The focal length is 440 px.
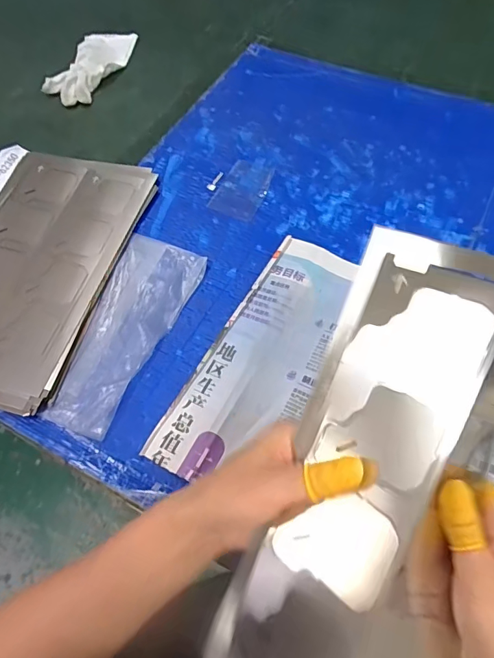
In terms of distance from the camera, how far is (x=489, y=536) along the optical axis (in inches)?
11.22

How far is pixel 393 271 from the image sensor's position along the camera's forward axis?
0.869 ft

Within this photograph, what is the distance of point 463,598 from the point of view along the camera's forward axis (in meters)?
0.271

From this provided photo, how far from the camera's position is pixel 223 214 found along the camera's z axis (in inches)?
20.09

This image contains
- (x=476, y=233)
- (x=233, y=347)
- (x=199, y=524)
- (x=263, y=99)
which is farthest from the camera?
(x=263, y=99)

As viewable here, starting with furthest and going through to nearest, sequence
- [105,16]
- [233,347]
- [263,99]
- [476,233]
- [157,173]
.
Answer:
[105,16]
[263,99]
[157,173]
[476,233]
[233,347]

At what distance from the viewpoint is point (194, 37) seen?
68.9 centimetres

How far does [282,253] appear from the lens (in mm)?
475

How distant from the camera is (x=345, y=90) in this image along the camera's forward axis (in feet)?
2.003

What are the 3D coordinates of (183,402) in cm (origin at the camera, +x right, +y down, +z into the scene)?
(-5.8, 6.7, 40.0)

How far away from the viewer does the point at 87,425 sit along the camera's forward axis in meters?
0.390

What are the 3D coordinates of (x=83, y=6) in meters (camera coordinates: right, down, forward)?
(-0.300, -0.589, 0.793)

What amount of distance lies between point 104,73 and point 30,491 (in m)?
0.996

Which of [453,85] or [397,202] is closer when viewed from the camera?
[397,202]

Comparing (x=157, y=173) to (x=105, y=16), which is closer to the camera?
(x=157, y=173)

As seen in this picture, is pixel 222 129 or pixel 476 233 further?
pixel 222 129

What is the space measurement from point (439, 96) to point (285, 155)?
9.44 inches

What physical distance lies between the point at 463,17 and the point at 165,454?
79.2 cm

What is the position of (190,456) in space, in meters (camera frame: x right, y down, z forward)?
(-0.049, 0.109, 0.373)

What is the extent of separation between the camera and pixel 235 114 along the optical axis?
590 millimetres

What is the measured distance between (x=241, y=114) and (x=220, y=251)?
0.230 metres

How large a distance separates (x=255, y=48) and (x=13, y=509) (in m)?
1.145

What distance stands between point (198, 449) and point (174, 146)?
39.9 centimetres
